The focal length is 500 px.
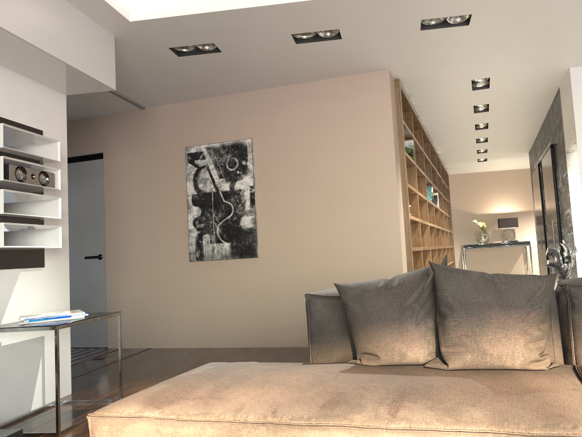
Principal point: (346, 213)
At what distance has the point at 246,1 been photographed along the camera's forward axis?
3310mm

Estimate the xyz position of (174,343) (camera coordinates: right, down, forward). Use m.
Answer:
(-1.73, 1.31, 5.04)

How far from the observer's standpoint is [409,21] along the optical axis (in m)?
3.65

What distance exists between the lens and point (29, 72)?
3.15 m

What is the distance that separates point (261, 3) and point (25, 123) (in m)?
1.70

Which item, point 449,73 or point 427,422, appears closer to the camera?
point 427,422

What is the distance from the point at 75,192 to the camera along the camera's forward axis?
5547 mm

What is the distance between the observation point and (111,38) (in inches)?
140

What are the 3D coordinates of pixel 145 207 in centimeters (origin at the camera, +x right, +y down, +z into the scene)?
(-210, -6, 523)

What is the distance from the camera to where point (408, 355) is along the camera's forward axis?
182 cm

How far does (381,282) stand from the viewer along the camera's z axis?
1994 mm

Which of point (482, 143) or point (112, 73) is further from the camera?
point (482, 143)

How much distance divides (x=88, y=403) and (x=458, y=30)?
368 centimetres

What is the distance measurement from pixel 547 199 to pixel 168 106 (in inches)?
196

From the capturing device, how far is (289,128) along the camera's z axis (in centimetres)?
483

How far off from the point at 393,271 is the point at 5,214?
291 centimetres

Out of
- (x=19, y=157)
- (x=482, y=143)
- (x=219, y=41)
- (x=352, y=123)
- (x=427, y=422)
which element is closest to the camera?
(x=427, y=422)

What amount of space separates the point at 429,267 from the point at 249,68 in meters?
3.04

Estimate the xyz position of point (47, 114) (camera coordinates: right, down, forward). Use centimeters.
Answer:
(-203, -67, 340)

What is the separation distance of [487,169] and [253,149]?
24.4 feet

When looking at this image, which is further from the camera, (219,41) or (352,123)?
(352,123)

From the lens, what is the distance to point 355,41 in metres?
3.93

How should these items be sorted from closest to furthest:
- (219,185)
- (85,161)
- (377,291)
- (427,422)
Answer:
1. (427,422)
2. (377,291)
3. (219,185)
4. (85,161)
